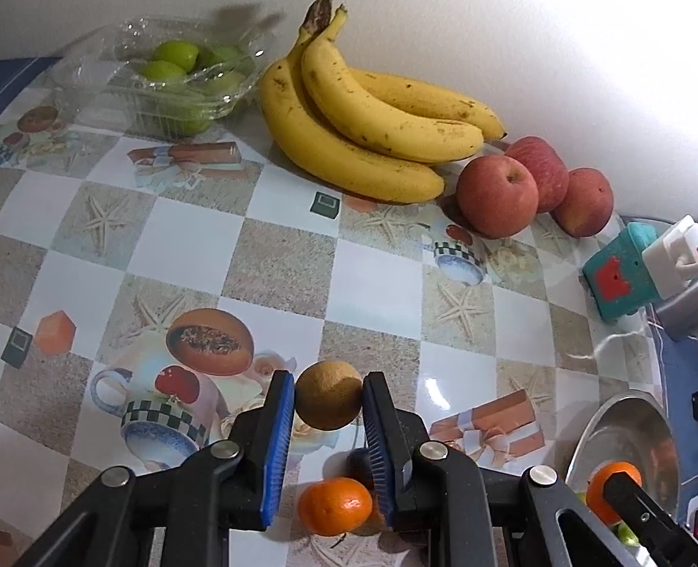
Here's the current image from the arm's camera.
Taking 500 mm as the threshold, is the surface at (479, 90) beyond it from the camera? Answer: no
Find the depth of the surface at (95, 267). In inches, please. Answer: approx. 8 in
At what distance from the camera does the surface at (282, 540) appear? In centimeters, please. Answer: approx. 16 cm
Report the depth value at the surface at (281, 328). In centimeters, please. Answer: approx. 22 cm
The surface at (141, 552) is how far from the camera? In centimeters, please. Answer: approx. 5 cm
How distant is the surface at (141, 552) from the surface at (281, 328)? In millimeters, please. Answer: approx. 172 mm
